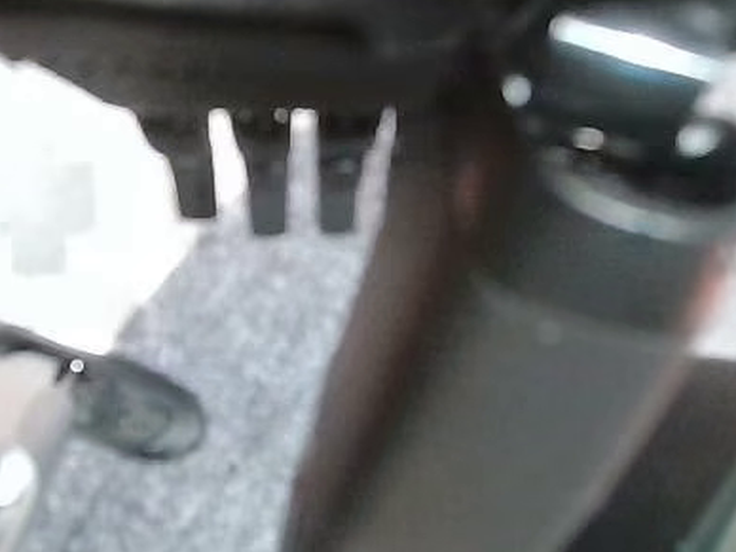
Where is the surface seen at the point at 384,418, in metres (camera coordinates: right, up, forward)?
(0.002, -0.017, 0.068)

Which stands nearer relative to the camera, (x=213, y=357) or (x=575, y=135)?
(x=575, y=135)

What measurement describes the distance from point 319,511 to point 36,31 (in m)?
0.07

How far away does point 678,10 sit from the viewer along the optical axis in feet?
0.17

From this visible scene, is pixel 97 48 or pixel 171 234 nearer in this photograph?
pixel 97 48

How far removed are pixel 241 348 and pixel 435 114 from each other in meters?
0.44

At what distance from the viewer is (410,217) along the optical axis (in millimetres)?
66

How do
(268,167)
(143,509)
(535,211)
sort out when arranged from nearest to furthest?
1. (535,211)
2. (268,167)
3. (143,509)

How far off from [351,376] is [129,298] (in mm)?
424

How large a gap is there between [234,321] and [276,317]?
0.121ft

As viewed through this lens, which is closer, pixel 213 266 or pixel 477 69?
pixel 477 69

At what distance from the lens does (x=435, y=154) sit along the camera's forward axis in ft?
0.21

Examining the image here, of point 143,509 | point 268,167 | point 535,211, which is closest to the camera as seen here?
point 535,211

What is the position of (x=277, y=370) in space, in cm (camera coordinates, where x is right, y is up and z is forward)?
(-7.9, -8.3, 49.1)

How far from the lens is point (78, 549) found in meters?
0.41

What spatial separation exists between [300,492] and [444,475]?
0.099 ft

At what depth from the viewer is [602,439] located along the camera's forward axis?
64 mm

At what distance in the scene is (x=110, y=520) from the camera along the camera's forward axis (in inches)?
16.69

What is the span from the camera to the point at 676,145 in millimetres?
61

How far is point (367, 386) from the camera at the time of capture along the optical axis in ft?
0.23

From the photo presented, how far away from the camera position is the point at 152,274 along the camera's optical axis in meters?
0.46

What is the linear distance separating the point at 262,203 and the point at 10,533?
0.13m

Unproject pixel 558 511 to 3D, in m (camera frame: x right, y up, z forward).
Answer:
(0.023, -0.029, 0.072)
